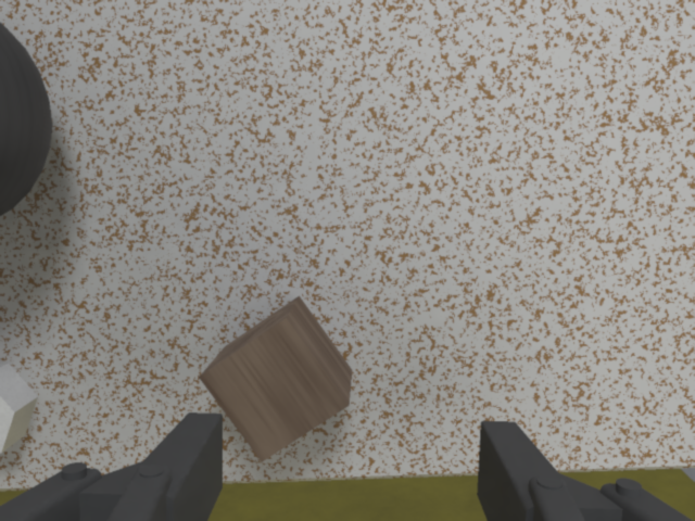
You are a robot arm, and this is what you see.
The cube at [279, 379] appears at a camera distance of 16 cm.
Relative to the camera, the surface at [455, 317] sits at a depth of 19 cm.
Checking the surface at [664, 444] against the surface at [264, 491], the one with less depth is the surface at [664, 444].
